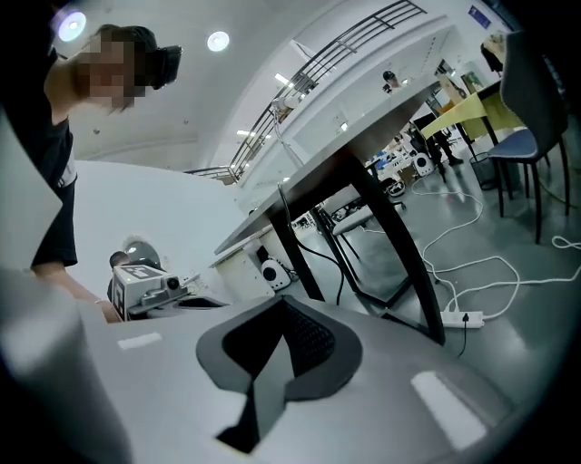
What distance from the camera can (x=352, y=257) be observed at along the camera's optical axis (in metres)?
1.333

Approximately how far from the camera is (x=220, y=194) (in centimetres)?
225.8

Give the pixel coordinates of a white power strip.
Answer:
(464, 318)

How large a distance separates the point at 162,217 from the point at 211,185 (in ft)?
3.387

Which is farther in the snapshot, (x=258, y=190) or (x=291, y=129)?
(x=258, y=190)

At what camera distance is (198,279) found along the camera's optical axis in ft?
3.898

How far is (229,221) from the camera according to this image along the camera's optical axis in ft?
7.176

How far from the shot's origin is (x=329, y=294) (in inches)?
41.00

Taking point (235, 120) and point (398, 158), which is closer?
point (398, 158)

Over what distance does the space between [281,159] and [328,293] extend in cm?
398.3

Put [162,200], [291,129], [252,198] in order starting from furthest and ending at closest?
1. [252,198]
2. [291,129]
3. [162,200]

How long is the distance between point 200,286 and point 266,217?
4.237 feet

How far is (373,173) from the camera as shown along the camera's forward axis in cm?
144.3

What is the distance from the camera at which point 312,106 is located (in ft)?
7.852

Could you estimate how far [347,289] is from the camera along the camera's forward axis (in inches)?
38.32

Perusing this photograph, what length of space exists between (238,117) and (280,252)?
543.9cm

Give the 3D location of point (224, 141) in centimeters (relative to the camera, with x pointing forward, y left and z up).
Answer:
(501.5, 267.2, 373.4)

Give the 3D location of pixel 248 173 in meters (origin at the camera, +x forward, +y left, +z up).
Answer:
(4.080, 1.226, 1.749)
